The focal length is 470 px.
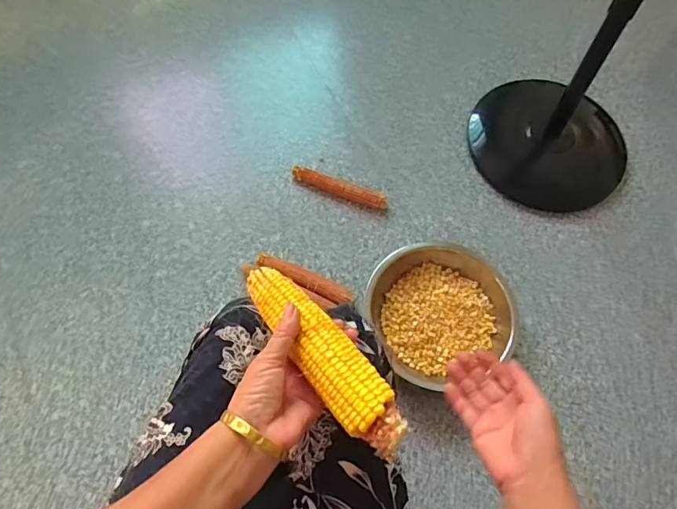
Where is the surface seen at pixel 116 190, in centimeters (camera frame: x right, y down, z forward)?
(-48.9, -14.2, 104.2)

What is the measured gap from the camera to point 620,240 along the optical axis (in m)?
1.033

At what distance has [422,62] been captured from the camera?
1259 millimetres

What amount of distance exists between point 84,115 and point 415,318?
918mm

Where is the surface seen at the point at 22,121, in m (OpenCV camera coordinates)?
(-0.741, -0.312, 1.108)

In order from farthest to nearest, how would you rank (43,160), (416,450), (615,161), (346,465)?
(615,161), (43,160), (416,450), (346,465)

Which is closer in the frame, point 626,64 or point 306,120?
point 306,120

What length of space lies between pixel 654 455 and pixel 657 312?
285 mm

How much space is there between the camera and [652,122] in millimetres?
1184

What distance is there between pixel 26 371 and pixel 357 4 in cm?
123.7

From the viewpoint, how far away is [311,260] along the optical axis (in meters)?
0.984

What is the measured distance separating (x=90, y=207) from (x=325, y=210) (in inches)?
19.93

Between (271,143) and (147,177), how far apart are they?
0.958ft

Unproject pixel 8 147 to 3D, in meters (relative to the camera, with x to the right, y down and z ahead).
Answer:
(-0.753, -0.243, 1.078)

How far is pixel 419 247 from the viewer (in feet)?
3.101

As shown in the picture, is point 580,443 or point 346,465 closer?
point 346,465

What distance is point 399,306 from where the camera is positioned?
92.5 centimetres

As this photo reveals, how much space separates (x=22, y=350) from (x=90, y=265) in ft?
0.638

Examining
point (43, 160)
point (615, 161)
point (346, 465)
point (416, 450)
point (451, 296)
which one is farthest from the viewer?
point (615, 161)

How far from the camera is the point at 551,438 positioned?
1.263 ft

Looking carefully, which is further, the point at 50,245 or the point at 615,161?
the point at 615,161

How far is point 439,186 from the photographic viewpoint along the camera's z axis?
1.070 metres

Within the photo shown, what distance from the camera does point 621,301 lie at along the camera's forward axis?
0.974 meters
